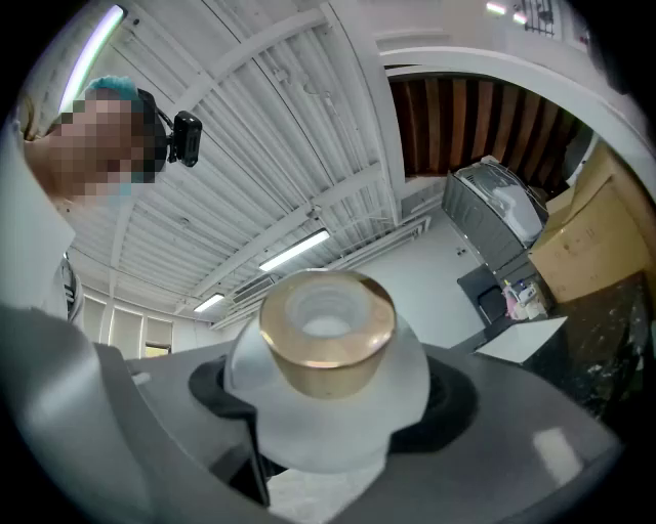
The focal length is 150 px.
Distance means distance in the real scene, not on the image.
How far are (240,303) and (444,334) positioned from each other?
14.419ft

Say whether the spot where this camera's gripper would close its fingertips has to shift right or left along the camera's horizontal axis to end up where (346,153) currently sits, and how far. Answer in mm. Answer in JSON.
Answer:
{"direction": "right", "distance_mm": 211}

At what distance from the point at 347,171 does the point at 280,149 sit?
0.887 metres

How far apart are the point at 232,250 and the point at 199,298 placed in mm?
1947

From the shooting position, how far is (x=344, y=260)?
288.0cm

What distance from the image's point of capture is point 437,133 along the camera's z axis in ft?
4.072

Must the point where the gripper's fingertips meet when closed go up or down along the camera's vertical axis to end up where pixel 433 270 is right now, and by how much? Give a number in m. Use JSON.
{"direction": "down", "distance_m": 0.128}

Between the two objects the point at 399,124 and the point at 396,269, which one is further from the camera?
the point at 396,269

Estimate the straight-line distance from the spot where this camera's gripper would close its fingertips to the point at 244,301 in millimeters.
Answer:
3889

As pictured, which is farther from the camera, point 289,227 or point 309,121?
point 289,227

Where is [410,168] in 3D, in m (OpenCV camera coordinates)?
(1.145, -1.323, 1.859)

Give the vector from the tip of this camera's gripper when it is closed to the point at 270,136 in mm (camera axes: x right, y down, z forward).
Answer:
(-590, -1296, 1128)

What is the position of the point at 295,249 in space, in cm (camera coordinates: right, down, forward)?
(-50.2, -17.3, 221.8)

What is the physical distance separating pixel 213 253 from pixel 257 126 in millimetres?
2051

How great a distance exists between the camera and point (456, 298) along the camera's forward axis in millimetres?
2182

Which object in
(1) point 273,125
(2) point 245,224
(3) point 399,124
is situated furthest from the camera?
(2) point 245,224

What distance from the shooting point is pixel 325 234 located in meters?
2.147

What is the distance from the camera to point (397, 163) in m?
1.617

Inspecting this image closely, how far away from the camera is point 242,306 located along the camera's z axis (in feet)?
11.726

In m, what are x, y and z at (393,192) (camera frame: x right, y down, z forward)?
(0.887, -0.961, 1.980)

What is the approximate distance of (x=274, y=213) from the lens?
6.713 ft

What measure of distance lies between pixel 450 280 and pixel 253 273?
3.785 m

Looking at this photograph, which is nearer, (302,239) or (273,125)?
(273,125)

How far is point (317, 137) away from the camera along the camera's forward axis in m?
1.404

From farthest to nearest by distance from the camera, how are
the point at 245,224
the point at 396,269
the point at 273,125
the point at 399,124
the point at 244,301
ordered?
the point at 244,301 → the point at 396,269 → the point at 245,224 → the point at 399,124 → the point at 273,125

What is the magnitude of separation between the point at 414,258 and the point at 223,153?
334.6 centimetres

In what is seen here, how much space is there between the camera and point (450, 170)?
3.363 feet
